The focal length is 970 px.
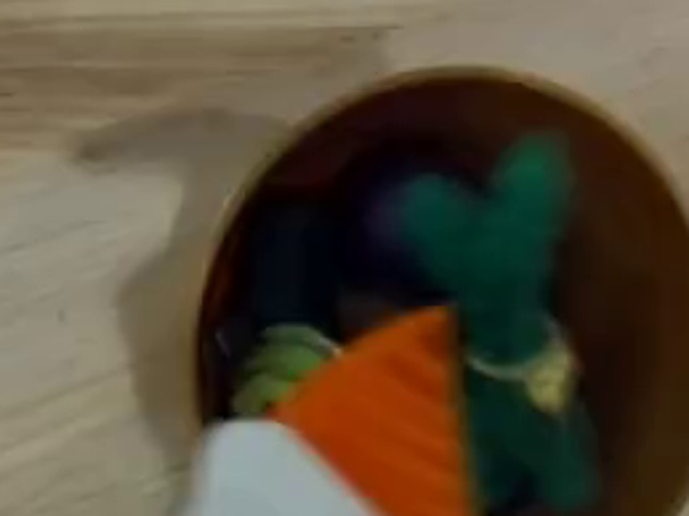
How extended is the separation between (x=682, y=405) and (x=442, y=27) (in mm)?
164

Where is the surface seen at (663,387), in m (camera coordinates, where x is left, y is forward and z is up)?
(-0.090, 0.270, -0.036)

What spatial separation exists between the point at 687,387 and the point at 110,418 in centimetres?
18.0

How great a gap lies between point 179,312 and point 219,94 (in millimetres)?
75

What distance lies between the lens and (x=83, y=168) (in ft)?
1.062

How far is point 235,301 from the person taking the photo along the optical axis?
0.956 ft

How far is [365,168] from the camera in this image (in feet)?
0.960

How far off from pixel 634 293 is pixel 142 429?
6.39 inches

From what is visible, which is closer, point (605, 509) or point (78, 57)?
point (605, 509)

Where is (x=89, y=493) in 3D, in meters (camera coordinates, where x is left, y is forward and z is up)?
(0.083, 0.312, -0.077)

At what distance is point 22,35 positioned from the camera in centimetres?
32.5

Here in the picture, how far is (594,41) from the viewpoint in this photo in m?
0.365

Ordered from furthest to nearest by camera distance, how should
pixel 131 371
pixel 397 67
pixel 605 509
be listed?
pixel 397 67 → pixel 131 371 → pixel 605 509

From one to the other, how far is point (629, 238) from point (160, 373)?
0.510 ft

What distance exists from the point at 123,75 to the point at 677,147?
0.203 meters

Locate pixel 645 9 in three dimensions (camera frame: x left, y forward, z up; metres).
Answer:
(-0.113, 0.371, 0.093)

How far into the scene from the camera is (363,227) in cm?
29.3

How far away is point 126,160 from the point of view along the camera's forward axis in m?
0.327

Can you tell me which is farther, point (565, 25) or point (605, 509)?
point (565, 25)

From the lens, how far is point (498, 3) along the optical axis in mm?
359

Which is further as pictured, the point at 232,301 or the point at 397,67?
the point at 397,67

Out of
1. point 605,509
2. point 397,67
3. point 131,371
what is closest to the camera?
point 605,509

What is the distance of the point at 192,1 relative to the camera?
0.337m
